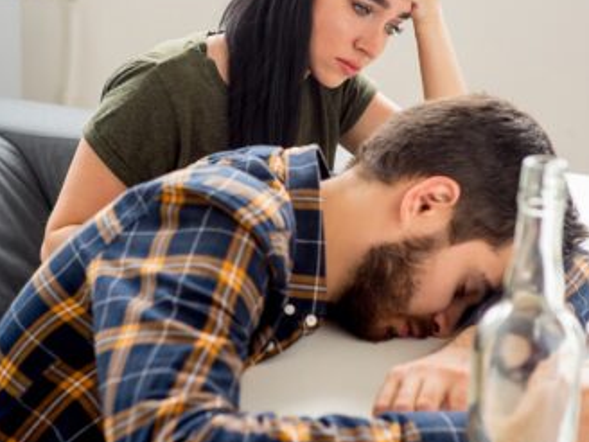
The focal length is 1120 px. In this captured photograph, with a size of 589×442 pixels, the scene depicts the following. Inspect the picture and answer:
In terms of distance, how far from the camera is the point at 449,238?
106 cm

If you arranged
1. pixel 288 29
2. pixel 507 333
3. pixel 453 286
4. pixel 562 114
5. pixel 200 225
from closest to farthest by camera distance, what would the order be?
pixel 507 333 < pixel 200 225 < pixel 453 286 < pixel 288 29 < pixel 562 114

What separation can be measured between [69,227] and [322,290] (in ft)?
1.89

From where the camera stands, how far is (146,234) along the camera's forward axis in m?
0.90

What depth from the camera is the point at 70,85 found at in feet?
9.83

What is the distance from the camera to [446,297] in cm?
109

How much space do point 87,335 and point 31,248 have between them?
1.24m

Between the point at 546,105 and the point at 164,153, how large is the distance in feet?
4.50

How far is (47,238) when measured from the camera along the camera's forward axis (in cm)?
151

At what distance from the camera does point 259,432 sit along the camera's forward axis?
776 mm

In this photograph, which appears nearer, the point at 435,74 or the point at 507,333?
the point at 507,333

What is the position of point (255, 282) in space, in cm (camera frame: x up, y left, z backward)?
(-5, 3, -89)

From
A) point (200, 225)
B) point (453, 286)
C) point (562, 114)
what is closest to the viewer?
point (200, 225)

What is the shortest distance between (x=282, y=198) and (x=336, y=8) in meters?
0.66

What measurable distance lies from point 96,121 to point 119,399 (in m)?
0.83

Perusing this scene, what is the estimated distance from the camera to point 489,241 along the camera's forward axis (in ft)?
3.50

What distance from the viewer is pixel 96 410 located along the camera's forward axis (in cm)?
95

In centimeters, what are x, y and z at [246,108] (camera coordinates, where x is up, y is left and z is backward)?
(16, 7, -159)

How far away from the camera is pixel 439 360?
100 centimetres

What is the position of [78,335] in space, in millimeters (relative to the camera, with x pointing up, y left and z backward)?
(-97, 184, -944)

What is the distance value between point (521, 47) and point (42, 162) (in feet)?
3.79

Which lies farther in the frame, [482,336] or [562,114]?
[562,114]

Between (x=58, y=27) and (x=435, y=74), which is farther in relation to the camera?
(x=58, y=27)
